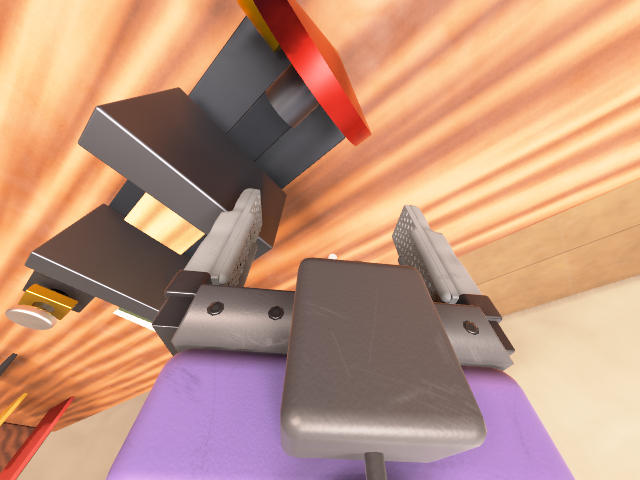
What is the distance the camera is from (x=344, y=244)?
343 millimetres

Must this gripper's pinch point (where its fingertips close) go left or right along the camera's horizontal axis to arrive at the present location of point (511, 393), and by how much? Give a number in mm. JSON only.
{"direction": "right", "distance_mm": 41}

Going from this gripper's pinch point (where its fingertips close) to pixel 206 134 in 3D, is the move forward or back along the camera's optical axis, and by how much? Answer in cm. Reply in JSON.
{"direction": "forward", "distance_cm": 2.9}

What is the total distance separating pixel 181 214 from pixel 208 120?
93mm

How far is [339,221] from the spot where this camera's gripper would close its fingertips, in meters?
0.160

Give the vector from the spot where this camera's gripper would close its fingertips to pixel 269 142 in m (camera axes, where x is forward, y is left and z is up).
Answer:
(0.060, 0.056, 0.076)

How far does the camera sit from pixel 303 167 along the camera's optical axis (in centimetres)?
24.5

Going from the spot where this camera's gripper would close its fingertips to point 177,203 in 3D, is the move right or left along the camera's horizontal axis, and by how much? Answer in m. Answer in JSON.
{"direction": "left", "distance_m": 0.107}

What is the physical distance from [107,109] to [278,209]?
129 mm

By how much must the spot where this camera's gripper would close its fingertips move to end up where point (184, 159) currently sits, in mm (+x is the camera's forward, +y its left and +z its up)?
(-5, 99, 36)

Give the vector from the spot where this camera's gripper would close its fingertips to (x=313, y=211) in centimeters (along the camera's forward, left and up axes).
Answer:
(14.9, 1.6, 2.1)

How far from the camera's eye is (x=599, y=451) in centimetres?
121.9

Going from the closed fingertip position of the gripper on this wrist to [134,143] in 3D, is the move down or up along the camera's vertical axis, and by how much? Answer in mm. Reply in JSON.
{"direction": "up", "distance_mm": 39}

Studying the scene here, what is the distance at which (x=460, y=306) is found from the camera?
0.077 metres

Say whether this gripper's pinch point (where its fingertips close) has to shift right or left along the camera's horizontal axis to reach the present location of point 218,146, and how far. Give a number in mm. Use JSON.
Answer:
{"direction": "left", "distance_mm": 93}

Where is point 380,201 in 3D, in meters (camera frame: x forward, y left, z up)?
(0.295, -0.079, 0.050)

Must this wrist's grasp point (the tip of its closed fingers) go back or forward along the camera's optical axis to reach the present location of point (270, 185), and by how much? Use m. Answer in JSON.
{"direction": "forward", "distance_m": 0.073}

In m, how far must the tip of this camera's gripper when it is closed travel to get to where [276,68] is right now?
0.139

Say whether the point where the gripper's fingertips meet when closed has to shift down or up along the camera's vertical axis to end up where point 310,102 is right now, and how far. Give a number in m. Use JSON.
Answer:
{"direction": "up", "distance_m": 0.069}

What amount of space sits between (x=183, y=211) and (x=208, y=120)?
3.63 inches
